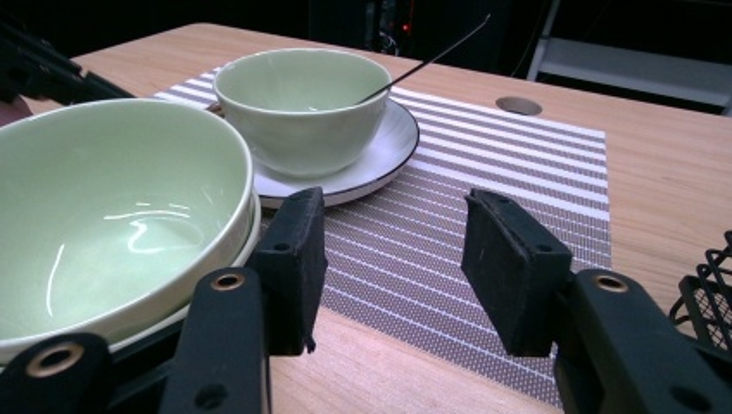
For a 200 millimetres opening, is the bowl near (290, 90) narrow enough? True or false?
True
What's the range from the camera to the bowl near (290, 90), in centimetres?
31.3
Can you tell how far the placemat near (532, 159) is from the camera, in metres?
0.324
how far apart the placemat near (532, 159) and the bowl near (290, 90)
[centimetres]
21.4
